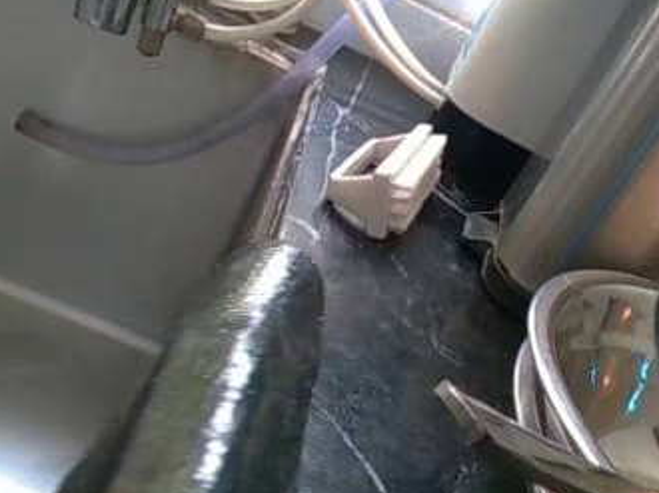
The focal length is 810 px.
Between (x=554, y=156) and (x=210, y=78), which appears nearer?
(x=554, y=156)

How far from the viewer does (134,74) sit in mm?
469

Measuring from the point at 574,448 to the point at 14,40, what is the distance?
413 millimetres

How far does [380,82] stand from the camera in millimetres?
457

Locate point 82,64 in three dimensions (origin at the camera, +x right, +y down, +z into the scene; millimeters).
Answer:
(-142, -106, 469)

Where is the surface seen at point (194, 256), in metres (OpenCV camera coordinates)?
(-0.086, 0.006, 0.519)

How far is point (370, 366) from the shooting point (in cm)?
23.1

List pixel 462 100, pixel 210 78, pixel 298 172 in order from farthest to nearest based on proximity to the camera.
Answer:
pixel 210 78
pixel 462 100
pixel 298 172

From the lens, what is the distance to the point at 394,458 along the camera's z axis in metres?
0.20

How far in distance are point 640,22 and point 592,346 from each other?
0.427 ft

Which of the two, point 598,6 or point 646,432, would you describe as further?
point 598,6

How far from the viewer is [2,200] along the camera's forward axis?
0.52 m

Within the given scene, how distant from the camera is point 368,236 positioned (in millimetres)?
303

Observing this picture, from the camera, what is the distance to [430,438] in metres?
0.21

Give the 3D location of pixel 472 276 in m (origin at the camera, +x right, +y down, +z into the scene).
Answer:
(0.056, 0.011, 0.312)

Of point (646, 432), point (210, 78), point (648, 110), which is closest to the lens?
point (646, 432)

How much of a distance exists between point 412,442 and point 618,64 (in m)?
0.17

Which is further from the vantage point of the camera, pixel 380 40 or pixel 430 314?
pixel 380 40

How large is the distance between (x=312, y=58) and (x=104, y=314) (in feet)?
0.76

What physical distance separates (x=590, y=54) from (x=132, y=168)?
280 millimetres

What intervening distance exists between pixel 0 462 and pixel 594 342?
1.134 ft

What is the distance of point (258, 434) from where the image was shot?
0.06 meters

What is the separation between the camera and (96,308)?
1.794ft
